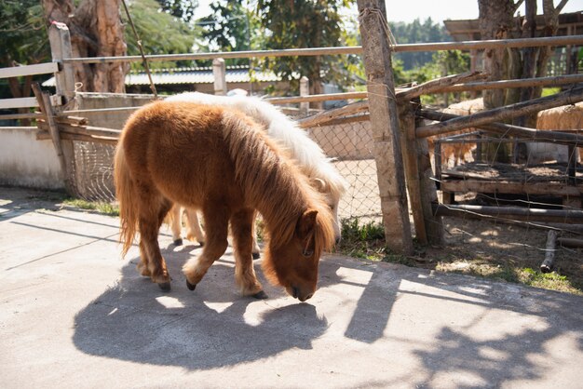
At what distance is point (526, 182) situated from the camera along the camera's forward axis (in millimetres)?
6004

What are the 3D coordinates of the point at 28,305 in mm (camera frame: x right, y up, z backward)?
(-1956, -827, -3715)

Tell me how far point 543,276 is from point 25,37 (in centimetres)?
2021

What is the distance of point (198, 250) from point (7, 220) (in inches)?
115

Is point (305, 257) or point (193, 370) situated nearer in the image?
point (193, 370)

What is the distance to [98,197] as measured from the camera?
7.86 m

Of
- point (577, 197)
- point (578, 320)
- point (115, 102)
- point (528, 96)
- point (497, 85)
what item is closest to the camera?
point (578, 320)

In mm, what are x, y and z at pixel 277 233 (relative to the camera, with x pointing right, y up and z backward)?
(-92, -264, -3412)

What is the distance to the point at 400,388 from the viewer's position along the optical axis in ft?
8.15

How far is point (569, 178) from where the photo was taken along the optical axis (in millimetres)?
5762

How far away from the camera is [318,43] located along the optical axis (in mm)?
17203

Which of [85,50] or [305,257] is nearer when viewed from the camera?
[305,257]

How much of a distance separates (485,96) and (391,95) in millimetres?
4185

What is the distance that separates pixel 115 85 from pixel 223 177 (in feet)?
34.5

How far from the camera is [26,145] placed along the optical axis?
8258 mm

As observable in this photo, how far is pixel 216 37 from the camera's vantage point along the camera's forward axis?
38.2 m

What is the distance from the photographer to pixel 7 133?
27.9 feet

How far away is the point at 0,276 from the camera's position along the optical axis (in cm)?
436

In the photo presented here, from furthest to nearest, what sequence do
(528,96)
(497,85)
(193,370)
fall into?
(528,96), (497,85), (193,370)

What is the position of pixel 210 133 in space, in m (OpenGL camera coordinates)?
(-0.59, 0.45, -3.68)

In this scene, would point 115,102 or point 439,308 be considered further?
point 115,102

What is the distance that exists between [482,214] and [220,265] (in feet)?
8.27

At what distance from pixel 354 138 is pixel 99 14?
7.27 m
